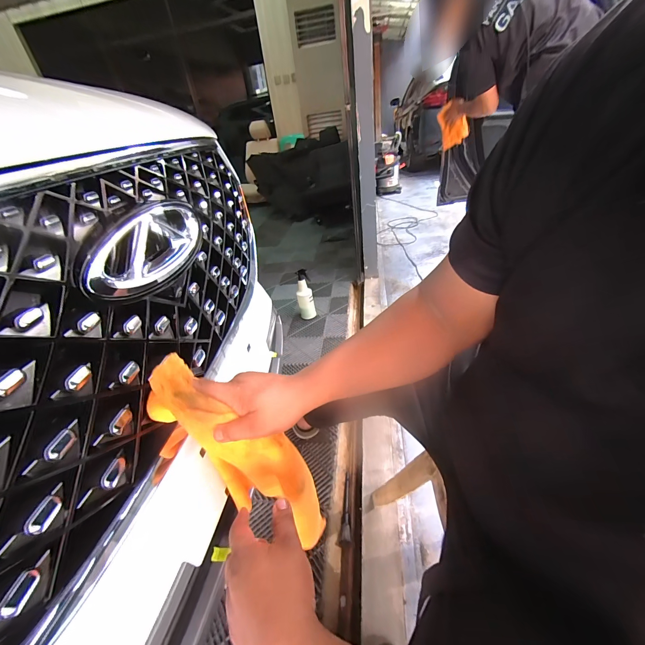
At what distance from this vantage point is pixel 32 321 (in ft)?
0.760

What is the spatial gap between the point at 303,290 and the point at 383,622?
4.232 feet

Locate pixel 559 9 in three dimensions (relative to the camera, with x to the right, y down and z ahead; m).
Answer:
(0.990, -1.305, 1.231)

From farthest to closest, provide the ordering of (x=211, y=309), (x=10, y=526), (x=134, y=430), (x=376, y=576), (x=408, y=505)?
(x=408, y=505)
(x=376, y=576)
(x=211, y=309)
(x=134, y=430)
(x=10, y=526)

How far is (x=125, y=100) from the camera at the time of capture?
58.3 cm

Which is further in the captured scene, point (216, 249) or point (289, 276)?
point (289, 276)

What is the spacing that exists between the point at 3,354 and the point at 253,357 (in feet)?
2.696

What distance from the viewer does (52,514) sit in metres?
0.255

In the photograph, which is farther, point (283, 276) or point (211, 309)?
point (283, 276)

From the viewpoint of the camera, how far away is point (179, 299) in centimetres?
40.6

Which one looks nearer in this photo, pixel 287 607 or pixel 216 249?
pixel 287 607

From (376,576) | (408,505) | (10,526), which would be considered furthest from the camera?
(408,505)

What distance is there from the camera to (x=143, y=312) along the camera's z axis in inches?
13.59

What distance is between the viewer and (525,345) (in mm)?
251

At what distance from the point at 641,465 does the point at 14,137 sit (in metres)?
0.816

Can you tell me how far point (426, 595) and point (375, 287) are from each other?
1730 mm

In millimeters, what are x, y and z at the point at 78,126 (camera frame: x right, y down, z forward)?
(-410, -330, 496)

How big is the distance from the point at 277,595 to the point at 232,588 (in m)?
0.051

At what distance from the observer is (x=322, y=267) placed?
2317mm

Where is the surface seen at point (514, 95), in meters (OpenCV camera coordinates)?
(0.967, -1.140, 1.485)

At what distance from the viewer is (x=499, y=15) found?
4.297 feet

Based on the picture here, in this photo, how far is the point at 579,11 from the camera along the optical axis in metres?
1.213

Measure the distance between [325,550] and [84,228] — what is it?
35.11 inches
